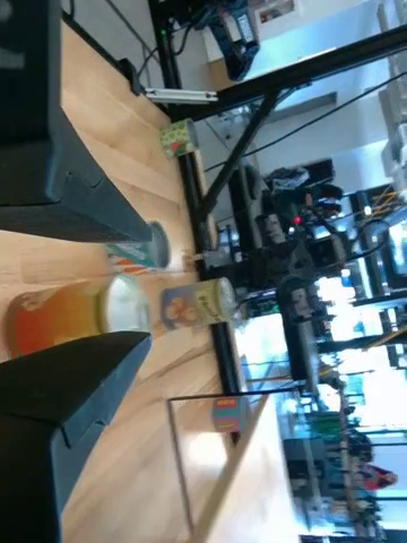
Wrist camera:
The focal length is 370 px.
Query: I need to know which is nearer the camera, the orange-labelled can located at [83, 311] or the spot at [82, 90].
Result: The orange-labelled can located at [83, 311]
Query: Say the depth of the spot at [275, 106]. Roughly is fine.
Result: About 72 centimetres
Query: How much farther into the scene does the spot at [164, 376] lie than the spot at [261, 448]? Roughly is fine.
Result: About 14 centimetres
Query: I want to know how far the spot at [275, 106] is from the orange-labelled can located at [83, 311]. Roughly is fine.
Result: About 62 centimetres
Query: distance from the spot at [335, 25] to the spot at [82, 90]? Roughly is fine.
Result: About 517 centimetres
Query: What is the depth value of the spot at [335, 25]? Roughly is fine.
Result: About 442 centimetres
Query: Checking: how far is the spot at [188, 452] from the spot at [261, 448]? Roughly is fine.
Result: About 20 centimetres
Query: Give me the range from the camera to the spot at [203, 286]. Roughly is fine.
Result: About 55 centimetres
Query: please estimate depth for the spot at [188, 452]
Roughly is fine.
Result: About 56 centimetres
